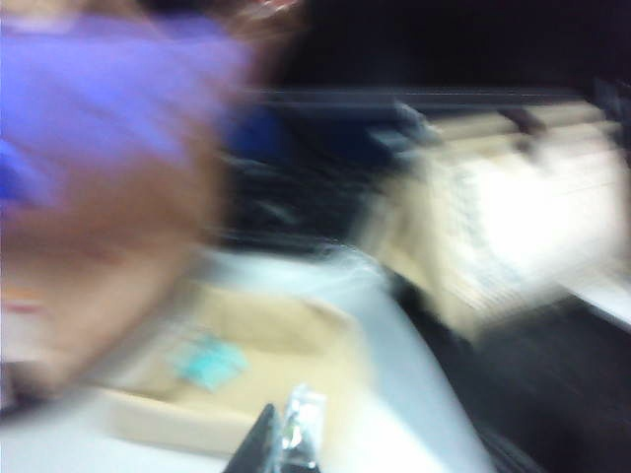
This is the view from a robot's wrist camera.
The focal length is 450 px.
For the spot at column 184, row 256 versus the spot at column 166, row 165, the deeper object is the spot at column 184, row 256.
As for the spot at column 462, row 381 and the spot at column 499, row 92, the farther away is the spot at column 499, row 92.
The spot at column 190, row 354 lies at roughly 32.2 cm from the camera.
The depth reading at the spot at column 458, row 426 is 26.9 cm.
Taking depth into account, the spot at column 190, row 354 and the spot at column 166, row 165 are 13.4 cm apart.
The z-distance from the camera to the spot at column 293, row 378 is 29.8 cm.
